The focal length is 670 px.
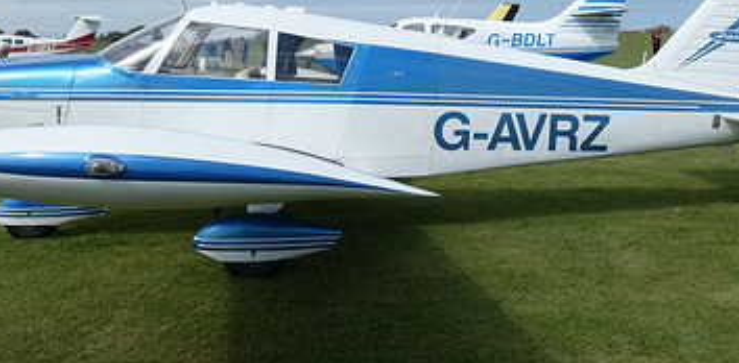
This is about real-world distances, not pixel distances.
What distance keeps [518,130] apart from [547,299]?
178cm

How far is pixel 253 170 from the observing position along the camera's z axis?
3845 mm

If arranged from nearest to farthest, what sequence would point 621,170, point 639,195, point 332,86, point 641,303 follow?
1. point 641,303
2. point 332,86
3. point 639,195
4. point 621,170

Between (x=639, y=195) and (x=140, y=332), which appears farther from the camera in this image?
(x=639, y=195)

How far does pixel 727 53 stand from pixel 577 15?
16.2 meters

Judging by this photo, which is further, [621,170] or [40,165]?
[621,170]

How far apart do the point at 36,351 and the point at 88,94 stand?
2.14 metres

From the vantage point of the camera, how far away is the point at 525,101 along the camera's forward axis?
571 cm

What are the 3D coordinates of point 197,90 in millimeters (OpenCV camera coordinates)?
(-1344, -712, 5197)

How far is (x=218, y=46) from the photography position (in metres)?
5.23

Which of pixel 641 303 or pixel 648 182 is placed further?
pixel 648 182

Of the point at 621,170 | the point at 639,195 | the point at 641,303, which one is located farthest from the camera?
the point at 621,170

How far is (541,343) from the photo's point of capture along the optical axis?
3.89 metres

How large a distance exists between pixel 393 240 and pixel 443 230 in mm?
569

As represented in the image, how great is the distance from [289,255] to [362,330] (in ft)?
3.32

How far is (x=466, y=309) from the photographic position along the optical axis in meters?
4.33

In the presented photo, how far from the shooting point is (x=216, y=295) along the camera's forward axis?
4643mm

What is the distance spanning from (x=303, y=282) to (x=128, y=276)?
1301 mm

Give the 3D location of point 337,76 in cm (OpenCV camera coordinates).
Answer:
(-26, -85, 534)

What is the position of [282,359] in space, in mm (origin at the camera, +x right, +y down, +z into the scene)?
(-483, 994, 3761)

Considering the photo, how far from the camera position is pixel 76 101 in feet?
17.1

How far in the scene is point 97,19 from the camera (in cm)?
3387

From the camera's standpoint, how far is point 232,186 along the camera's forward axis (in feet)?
12.6
